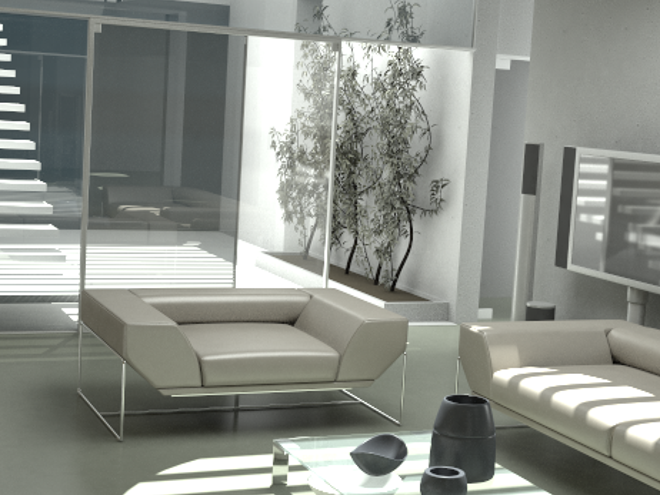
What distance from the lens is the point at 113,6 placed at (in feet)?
27.8

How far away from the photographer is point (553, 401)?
18.5 ft

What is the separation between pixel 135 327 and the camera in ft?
19.6

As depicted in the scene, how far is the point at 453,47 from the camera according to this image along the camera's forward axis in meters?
9.40

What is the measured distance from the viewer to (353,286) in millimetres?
10688

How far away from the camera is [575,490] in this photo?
562 centimetres

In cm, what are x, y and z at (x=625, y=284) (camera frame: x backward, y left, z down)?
(-734, -173, 22)

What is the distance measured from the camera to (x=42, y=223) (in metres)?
8.49

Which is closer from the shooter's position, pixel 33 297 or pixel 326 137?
pixel 33 297

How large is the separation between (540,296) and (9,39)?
12.8ft

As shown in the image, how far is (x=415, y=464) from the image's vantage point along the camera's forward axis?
5.19 meters

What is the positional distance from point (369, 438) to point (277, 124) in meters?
4.19

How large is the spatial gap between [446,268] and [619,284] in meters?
2.31

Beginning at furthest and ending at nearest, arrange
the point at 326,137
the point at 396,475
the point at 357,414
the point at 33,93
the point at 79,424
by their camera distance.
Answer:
the point at 326,137 > the point at 33,93 > the point at 357,414 > the point at 79,424 > the point at 396,475

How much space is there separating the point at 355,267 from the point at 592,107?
12.9ft

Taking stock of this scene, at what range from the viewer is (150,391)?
7063 millimetres

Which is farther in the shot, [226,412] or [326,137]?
[326,137]

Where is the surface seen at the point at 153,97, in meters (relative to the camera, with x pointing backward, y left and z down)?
(-8.62, 1.19, -1.01)

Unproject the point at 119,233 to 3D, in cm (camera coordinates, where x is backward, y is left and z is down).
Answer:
(-865, 142, -10)

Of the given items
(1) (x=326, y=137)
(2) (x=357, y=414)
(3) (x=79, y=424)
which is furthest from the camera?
(1) (x=326, y=137)

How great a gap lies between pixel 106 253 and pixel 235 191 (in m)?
0.99

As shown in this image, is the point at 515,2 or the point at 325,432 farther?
the point at 515,2

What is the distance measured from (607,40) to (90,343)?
3841 mm
